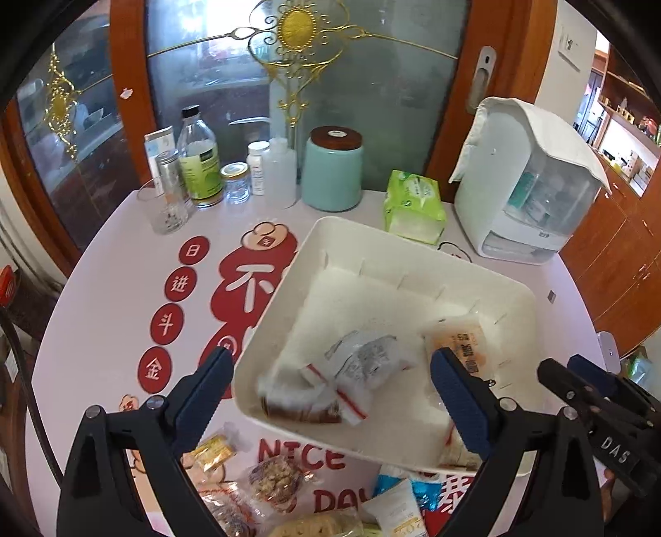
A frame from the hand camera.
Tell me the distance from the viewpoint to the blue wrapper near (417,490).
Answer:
Around 7.2 inches.
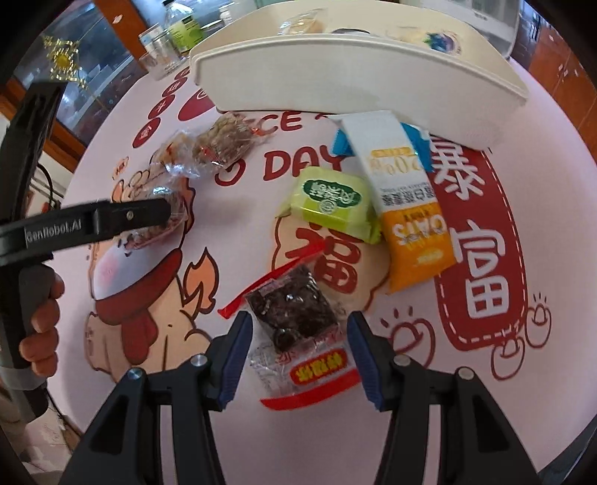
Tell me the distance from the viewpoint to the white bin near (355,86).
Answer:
Around 5.6 inches.
